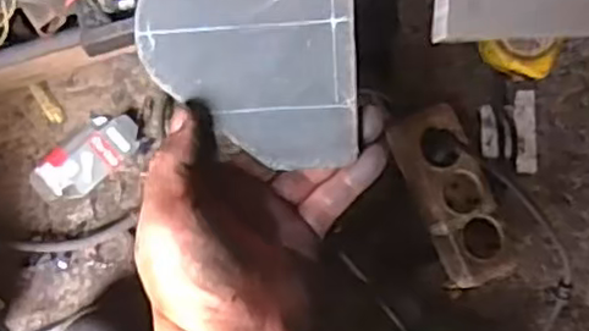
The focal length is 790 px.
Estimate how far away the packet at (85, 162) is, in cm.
74.4
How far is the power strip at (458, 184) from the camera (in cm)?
71.3
